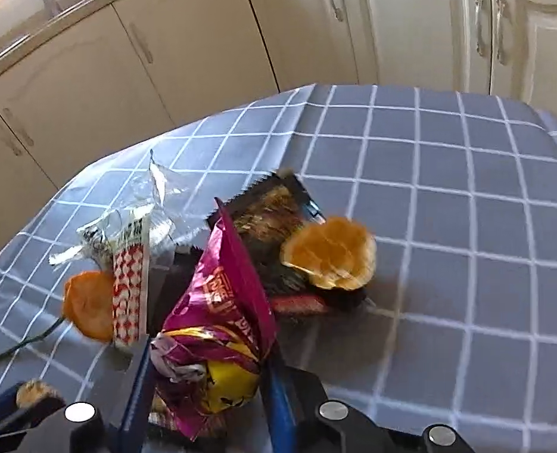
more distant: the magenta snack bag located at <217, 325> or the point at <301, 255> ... the point at <301, 255>
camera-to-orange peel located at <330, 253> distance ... 6.2 inches
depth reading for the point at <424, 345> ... 5.5 inches
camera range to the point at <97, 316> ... 6.4 inches
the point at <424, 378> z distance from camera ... 5.1 inches
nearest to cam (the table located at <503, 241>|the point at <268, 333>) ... the point at <268, 333>
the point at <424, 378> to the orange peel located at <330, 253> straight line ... 2.6 inches
